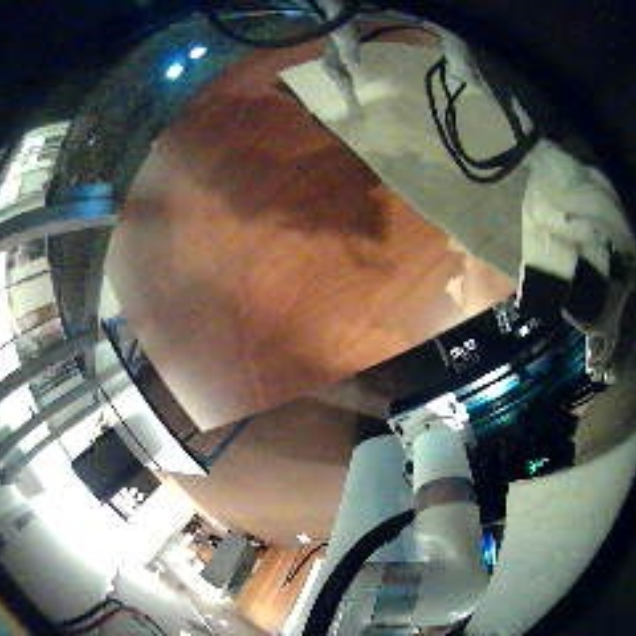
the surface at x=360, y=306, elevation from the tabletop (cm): 0
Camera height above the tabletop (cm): 25
